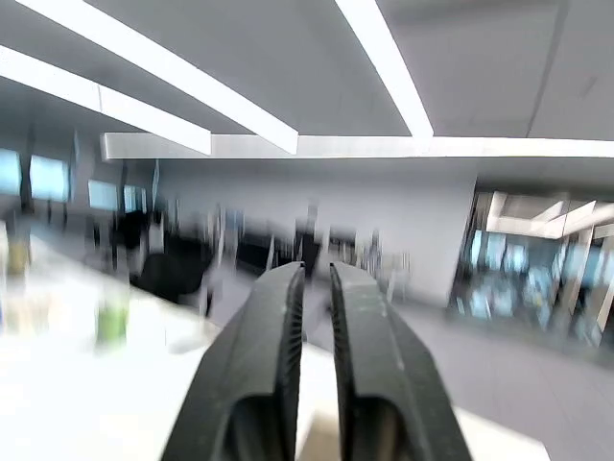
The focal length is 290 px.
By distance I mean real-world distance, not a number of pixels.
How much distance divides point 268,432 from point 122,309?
93.1 centimetres

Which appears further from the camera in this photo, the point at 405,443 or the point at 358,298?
the point at 358,298

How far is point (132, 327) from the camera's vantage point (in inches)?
38.15

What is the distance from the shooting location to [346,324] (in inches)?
2.56

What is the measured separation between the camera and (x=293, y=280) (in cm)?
8.0

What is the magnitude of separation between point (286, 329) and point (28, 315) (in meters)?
1.193

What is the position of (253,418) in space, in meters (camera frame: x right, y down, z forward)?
(-0.011, 0.031, 0.054)

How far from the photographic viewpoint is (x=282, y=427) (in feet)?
0.184

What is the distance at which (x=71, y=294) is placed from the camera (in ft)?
3.930

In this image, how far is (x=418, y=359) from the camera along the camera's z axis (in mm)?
60

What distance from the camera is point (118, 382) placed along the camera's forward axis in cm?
63.0

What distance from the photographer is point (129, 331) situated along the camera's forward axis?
915mm

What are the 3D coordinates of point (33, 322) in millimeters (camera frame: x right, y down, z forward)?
(-808, 205, 832)

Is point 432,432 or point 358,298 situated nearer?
point 432,432

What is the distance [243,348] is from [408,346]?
3.5cm

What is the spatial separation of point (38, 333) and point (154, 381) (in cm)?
39.8

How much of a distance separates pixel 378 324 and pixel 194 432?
0.041 meters

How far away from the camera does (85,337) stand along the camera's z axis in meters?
0.811

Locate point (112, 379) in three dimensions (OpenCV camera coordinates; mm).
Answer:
(-439, 282, 638)
